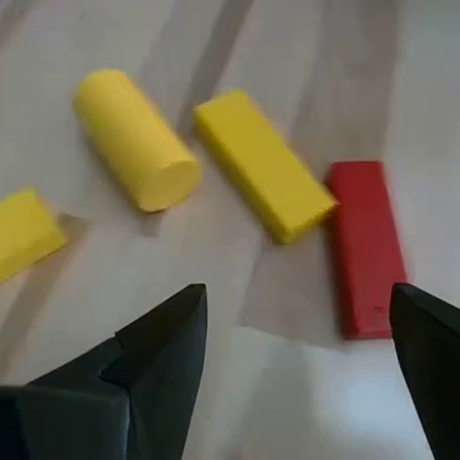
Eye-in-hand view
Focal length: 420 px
If you numbered the yellow cylinder at column 137, row 138 and the yellow bar at column 262, row 162 from left to right, which would get number 1: the yellow bar at column 262, row 162 or the yellow cylinder at column 137, row 138?
the yellow cylinder
Right or left: which direction should I push the yellow cylinder at column 137, row 138 to widen its gap from the photo's centre line?
left
Tap the red block at column 366, row 249 on its left side, camera view. Does the red block at column 366, row 249 end up closer or farther, relative to the yellow bar at column 262, row 162?
farther
